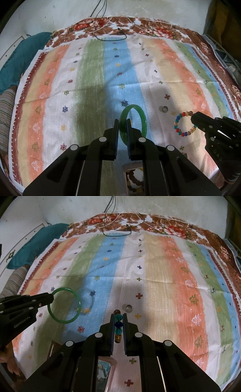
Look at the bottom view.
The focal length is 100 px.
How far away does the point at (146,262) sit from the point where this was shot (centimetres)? It's about 34 centimetres away.
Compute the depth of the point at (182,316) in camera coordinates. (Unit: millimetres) Its depth is about 220 millimetres.
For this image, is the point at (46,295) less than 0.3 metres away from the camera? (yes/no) yes
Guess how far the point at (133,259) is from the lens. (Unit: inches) Somewhere near 14 inches.
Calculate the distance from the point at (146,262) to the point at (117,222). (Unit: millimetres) Around 546 millimetres, point to point.
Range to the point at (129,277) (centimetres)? The point at (129,277) sits about 30 centimetres away.
